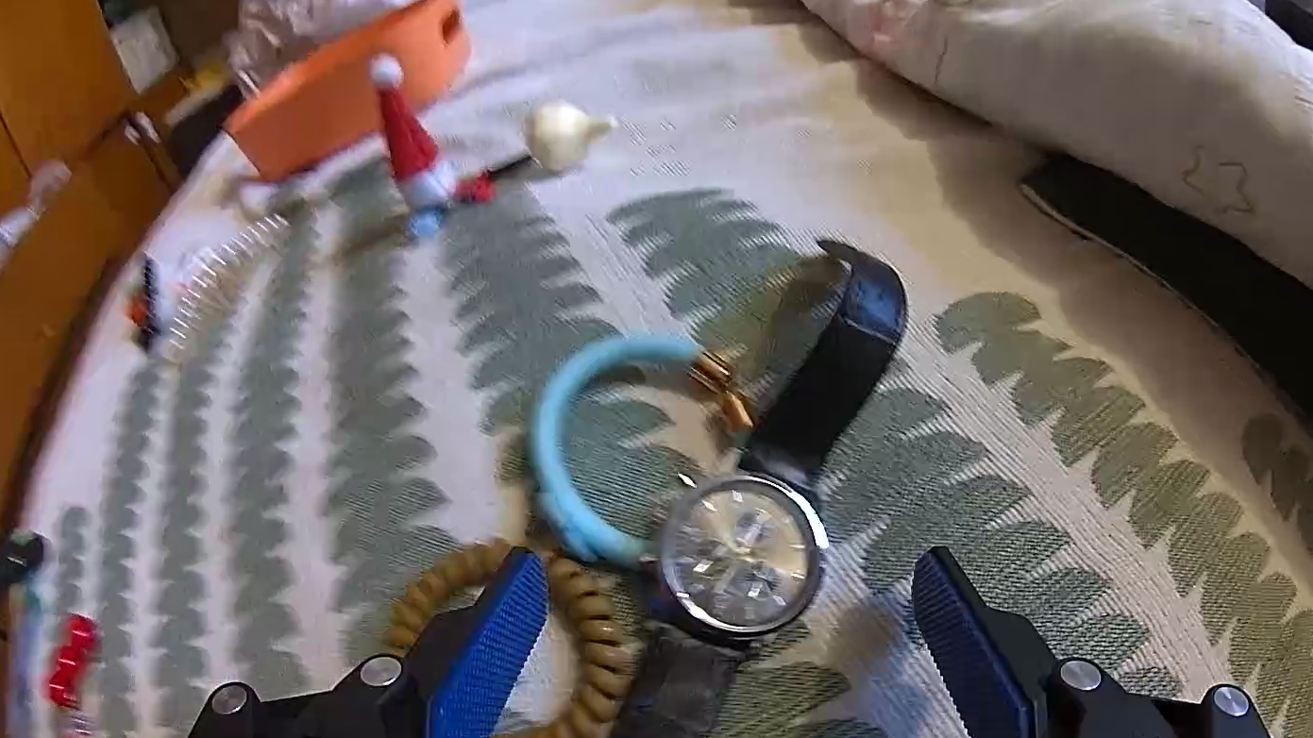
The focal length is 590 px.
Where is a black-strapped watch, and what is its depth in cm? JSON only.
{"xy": [733, 558], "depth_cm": 12.0}
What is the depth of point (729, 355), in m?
0.163
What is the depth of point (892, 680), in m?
0.111
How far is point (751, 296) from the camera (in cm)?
17.5
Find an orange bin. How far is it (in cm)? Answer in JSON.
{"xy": [319, 107], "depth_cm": 28.8}
